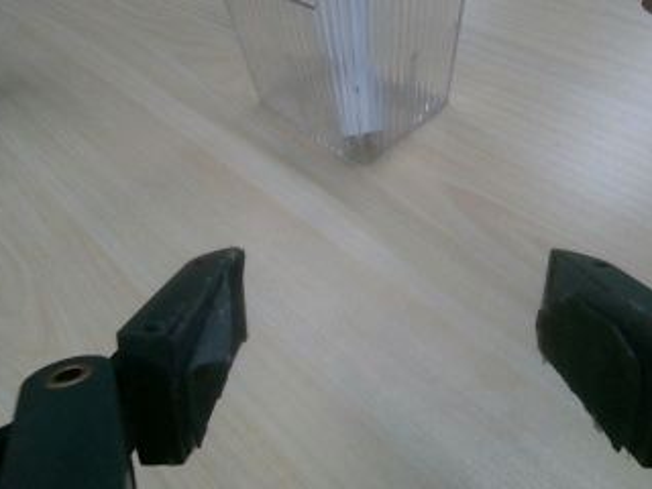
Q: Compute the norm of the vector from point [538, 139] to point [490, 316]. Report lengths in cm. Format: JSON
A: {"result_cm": 12.1}
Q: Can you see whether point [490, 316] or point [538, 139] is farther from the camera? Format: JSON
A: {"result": "point [538, 139]"}
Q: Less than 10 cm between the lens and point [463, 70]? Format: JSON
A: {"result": false}
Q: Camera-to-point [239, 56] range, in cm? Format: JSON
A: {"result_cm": 33.5}
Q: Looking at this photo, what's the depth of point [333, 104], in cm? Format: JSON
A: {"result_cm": 22.9}
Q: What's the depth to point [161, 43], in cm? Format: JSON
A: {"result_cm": 36.0}
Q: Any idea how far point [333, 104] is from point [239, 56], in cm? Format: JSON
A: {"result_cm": 14.5}
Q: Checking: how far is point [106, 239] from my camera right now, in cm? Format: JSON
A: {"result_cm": 24.2}
